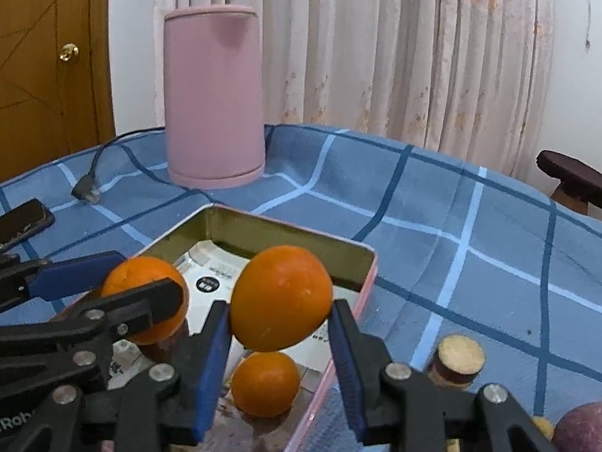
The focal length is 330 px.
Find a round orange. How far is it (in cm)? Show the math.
Position in the image: (282, 291)
Endpoints: (281, 245), (281, 349)
Span in pixels = 349 - 245 = 104 px
True span ≈ 3.6 cm
Distance from the camera = focal length × true span / span in pixels = 330 × 3.6 / 104 = 11.4 cm
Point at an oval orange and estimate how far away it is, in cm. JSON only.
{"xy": [264, 384], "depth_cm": 15.1}
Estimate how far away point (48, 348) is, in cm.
8.3
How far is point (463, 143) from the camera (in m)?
1.531
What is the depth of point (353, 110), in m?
1.204
